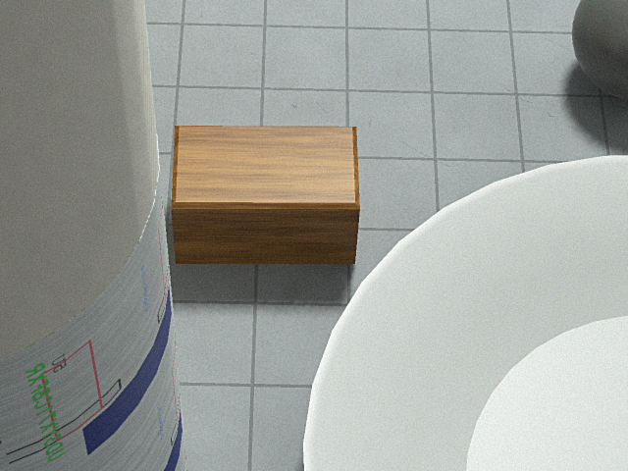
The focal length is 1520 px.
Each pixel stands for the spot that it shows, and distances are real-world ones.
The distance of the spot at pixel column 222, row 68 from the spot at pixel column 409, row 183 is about 2.9 inches.
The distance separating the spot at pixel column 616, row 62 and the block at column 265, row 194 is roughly 4.7 inches.
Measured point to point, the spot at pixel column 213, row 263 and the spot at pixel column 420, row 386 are 2.9 inches apart.
